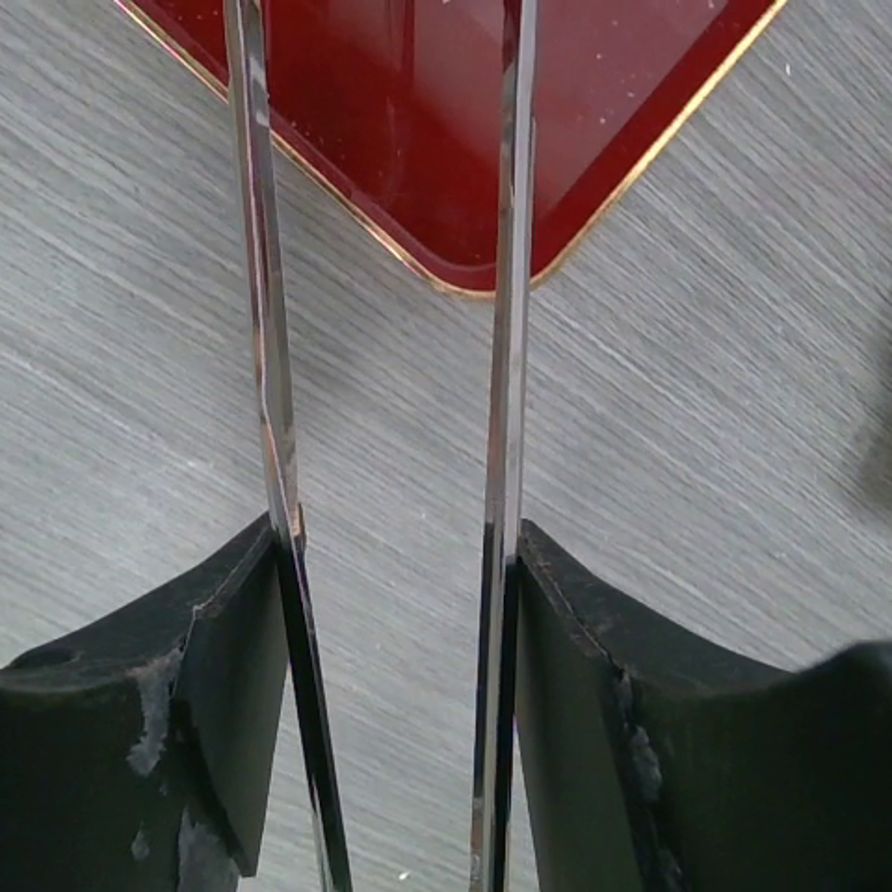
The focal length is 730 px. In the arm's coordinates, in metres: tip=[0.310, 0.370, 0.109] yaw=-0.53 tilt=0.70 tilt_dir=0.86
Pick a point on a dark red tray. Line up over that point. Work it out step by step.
Dark red tray: pixel (381, 84)
Where the gripper would land: (362, 451)
Error right in the picture ≈ 0.005 m
Error up in the picture ≈ 0.108 m
Picture right, in the arm's axes = (cos(yaw), sin(yaw)) = (cos(-0.53), sin(-0.53)) = (0.863, -0.506)
Picture up, in the arm's axes = (-sin(yaw), cos(yaw)) = (0.506, 0.863)
Move = error right × picture right + error up × picture up = 0.005 × (0.863, -0.506) + 0.108 × (0.506, 0.863) = (0.059, 0.091) m
Target = tip + move = (0.310, 0.370) + (0.059, 0.091) = (0.369, 0.461) m
Distance to move = √(0.059² + 0.091²) = 0.108 m
Lined up before moving (within 0.02 m)? 0.108 ≥ 0.02, so no
